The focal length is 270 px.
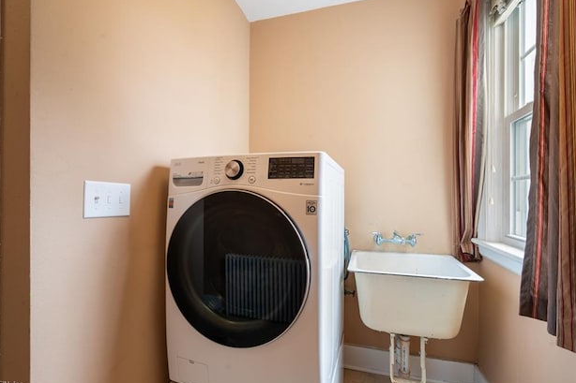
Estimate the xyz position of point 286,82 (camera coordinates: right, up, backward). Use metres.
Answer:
(-0.01, 0.84, -2.04)

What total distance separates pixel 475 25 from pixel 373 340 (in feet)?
6.54

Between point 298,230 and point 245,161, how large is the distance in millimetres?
324

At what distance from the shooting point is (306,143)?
6.48 feet

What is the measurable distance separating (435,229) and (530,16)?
3.95 ft

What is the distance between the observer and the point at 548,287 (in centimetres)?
71

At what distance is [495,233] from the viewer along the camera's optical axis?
147 cm

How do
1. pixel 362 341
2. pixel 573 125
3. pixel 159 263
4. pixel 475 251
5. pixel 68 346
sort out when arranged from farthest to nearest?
pixel 362 341
pixel 475 251
pixel 159 263
pixel 68 346
pixel 573 125

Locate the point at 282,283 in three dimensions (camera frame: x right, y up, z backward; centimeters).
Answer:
(-2, -33, -95)

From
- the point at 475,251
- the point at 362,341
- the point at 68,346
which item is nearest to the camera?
the point at 68,346

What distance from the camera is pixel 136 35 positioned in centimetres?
106

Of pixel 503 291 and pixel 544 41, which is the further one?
pixel 503 291

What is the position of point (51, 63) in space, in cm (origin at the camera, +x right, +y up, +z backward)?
(-68, 37, -77)

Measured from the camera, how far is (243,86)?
79.8 inches

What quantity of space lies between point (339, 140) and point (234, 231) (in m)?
1.17

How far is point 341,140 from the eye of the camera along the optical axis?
6.23ft

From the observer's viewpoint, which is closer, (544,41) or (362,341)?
(544,41)

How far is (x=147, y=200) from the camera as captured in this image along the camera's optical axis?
1098 mm

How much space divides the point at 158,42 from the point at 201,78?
32 centimetres

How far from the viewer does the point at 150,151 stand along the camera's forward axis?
1.12 m

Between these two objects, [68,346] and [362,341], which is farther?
[362,341]

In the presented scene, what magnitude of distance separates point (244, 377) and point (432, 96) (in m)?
1.87

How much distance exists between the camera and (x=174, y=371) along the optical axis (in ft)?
3.54
